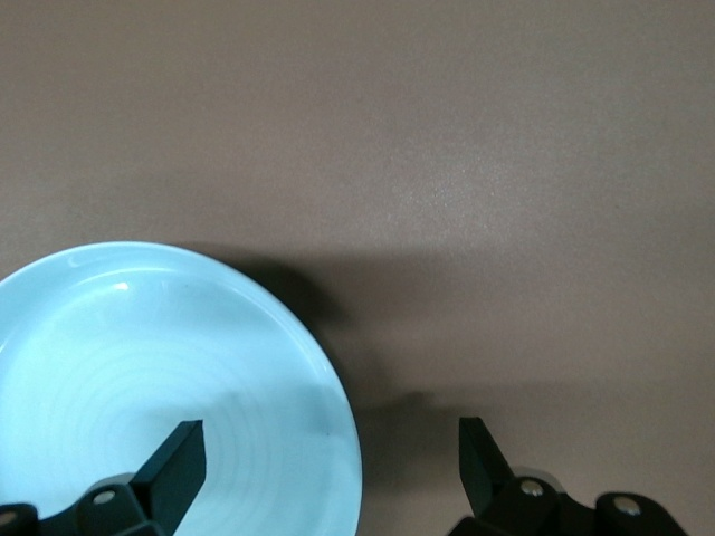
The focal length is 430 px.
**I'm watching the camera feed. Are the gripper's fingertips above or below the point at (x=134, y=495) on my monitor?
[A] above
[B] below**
A

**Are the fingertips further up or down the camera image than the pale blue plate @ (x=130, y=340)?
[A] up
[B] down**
B

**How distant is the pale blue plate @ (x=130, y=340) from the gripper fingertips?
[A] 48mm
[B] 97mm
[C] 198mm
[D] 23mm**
B

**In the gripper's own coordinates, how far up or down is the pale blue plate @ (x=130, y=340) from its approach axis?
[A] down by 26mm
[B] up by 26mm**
B

